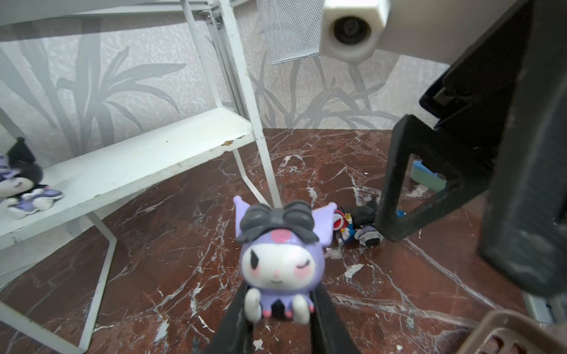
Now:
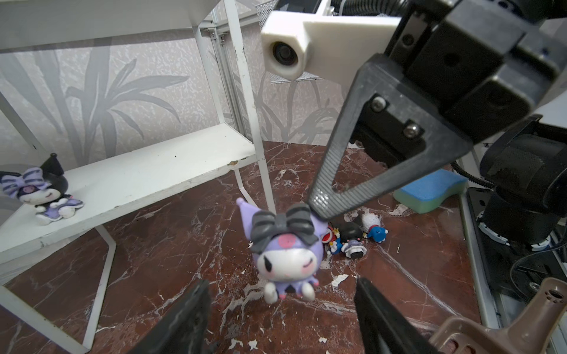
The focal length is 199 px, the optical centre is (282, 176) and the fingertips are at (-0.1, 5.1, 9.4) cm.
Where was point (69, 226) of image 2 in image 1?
[43, 219]
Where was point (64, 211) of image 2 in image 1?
[38, 202]
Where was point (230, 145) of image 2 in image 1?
[226, 126]
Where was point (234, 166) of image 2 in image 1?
[229, 146]
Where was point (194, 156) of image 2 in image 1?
[186, 139]
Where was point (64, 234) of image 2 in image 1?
[39, 228]
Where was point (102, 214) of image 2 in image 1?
[80, 204]
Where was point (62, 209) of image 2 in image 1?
[36, 201]
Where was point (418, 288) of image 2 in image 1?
[446, 278]
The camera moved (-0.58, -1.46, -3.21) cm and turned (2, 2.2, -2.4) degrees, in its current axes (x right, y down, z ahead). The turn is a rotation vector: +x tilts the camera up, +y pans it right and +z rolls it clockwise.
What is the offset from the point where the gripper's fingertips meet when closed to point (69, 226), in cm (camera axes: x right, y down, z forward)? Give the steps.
In image 1: (43, 219)
Lens distortion: small
With the camera's turn undone = (43, 219) rotated by (-2, -2.2, 2.4) degrees = (20, 218)
Shift in x = 20 − 69 = -49 px
Pixels from centre = 20 − 282 = -262 px
Depth = (focal length × move right − pixels from centre × move ahead) ÷ shift = (199 × (-0.58) − (-262) × (-3.21)) ÷ (-49) = (-115.42 − 841.02) ÷ (-49) = -956.44 ÷ (-49) = 19.5 cm
Right of the camera ≈ -21.0 cm
Down from the camera ≈ 4.6 cm
From the fingertips = (right, down, depth) − fingertips = (-21.0, 4.6, 19.5) − (-0.1, 5.1, 9.4) = (-20.9, -0.5, 10.1) cm
If I closed now, would that point be between the fingertips? no
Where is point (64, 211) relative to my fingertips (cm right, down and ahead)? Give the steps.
In image 1: (38, 202)
Lens distortion: small
With the camera's turn undone = (38, 202) rotated by (-2, -2.2, 2.4) degrees = (16, 200)
Shift in x = 16 − 64 = -48 px
Pixels from centre = 16 − 282 = -266 px
Depth = (focal length × move right − pixels from centre × move ahead) ÷ shift = (199 × (-0.58) − (-266) × (-3.21)) ÷ (-48) = (-115.42 − 853.86) ÷ (-48) = -969.28 ÷ (-48) = 20.2 cm
Right of the camera ≈ -22.2 cm
Down from the camera ≈ 3.3 cm
From the fingertips = (right, down, depth) − fingertips = (-22.2, 3.3, 20.2) − (-0.1, 5.1, 9.4) = (-22.1, -1.8, 10.8) cm
If I closed now, would that point be between the fingertips? no
